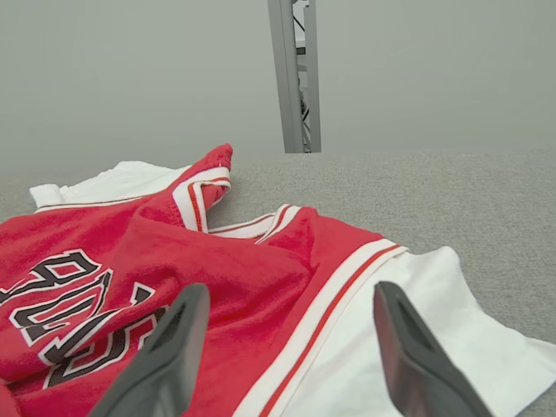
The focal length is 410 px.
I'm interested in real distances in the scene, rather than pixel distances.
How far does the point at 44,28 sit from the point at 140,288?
656 mm

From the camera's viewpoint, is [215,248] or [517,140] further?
[517,140]

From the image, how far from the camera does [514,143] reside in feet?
2.264

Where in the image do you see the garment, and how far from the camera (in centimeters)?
(86, 302), 22.9 centimeters

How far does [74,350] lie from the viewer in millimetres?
183

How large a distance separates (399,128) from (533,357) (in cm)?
57.7

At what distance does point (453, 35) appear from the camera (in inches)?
24.81

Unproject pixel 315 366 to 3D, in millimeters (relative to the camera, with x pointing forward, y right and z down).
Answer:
(172, 16, 69)

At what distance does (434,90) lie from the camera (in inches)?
26.44

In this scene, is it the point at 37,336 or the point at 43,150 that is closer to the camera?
the point at 37,336

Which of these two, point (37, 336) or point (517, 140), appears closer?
point (37, 336)

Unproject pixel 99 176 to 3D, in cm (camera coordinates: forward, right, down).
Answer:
(41.0, -17.5, -3.0)

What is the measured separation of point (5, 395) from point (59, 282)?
9.5cm

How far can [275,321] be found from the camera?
199 mm

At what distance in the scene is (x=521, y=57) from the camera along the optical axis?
62.9cm

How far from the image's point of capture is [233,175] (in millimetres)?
382

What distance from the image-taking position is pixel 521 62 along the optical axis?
63.3cm

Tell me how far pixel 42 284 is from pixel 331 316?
0.173 meters
